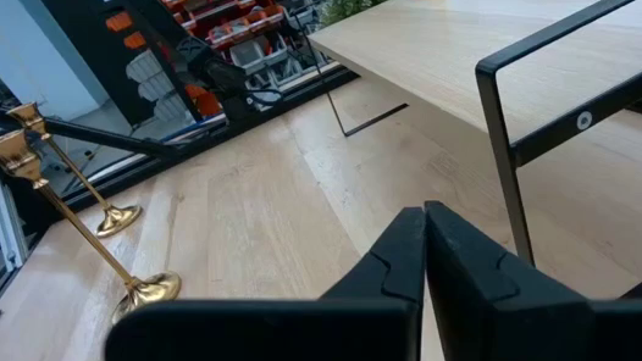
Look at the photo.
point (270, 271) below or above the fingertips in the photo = Below.
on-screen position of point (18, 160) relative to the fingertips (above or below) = Above.
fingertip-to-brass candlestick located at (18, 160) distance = 0.347 m.
